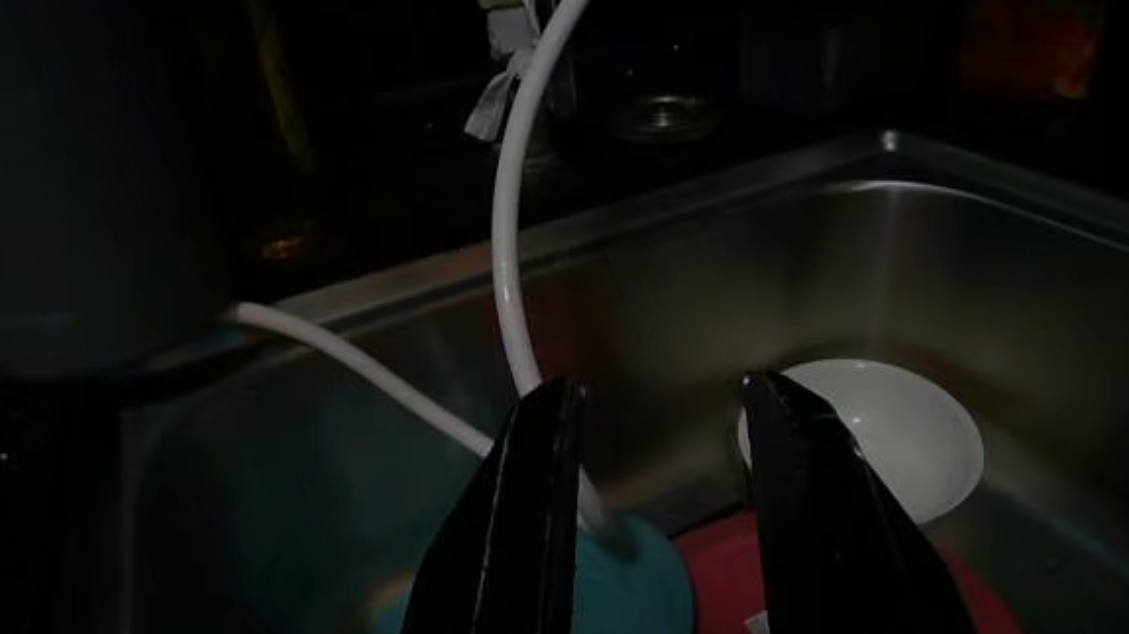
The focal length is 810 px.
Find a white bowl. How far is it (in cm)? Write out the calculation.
Location: (917, 434)
Edge pixels: (846, 359), (967, 496)
Size in pixels = sqrt((967 - 846)^2 + (496 - 359)^2) = 183 px
Physical size ≈ 12.1 cm
Depth = focal length * physical size / size in pixels = 810 * 12.1 / 183 = 53.6 cm
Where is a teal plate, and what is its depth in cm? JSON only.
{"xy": [633, 591], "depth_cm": 42.3}
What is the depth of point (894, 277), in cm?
54.3
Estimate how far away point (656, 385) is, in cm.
51.2
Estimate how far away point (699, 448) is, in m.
0.544
